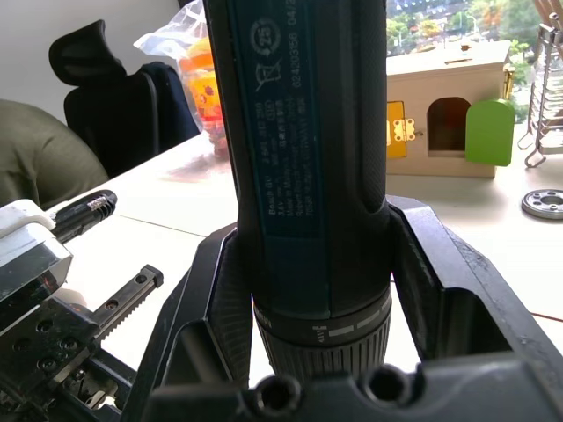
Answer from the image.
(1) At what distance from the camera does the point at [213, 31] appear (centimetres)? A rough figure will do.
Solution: 6
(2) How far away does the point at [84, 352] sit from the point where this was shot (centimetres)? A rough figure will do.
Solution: 16
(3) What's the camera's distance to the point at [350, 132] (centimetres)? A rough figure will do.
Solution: 6
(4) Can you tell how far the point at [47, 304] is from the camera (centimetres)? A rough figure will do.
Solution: 17
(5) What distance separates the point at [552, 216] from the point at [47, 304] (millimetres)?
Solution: 399
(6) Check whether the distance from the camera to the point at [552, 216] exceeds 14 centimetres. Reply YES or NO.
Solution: YES
